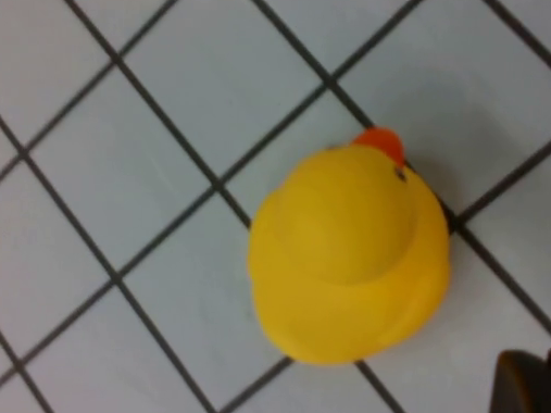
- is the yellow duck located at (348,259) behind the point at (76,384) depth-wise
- No.
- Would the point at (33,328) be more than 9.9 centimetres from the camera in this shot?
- Yes.
